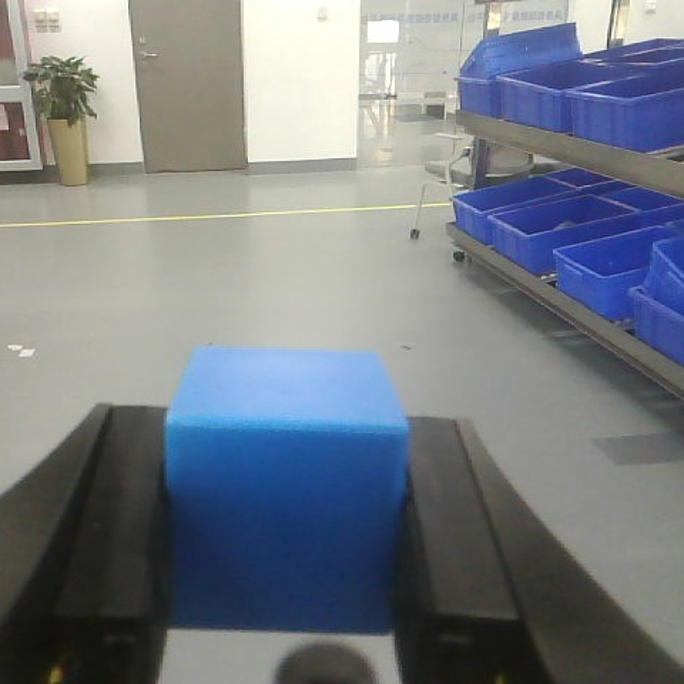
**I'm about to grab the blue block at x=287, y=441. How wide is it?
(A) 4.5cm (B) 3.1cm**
(B) 3.1cm

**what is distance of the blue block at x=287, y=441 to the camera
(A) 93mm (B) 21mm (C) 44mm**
(A) 93mm

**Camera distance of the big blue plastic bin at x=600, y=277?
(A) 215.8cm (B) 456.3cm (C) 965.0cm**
(A) 215.8cm

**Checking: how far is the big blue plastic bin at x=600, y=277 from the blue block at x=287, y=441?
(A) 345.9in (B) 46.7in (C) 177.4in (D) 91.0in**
(D) 91.0in

